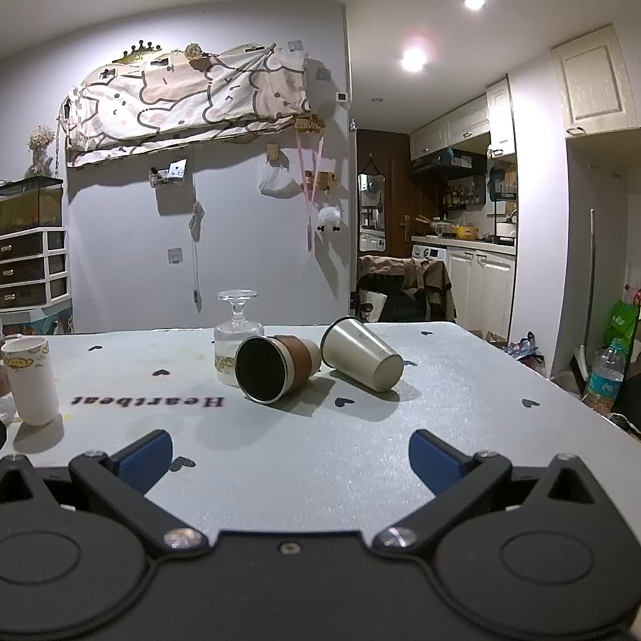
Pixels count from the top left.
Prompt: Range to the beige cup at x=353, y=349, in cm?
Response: Along the camera's viewing axis, the beige cup at x=353, y=349 is 48.1 centimeters out.

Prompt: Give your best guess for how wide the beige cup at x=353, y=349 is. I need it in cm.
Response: To fit around the beige cup at x=353, y=349, the fingers should spread 6.6 centimeters.

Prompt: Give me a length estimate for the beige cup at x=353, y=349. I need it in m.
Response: Taking its longest dimension, the beige cup at x=353, y=349 measures about 0.120 meters.

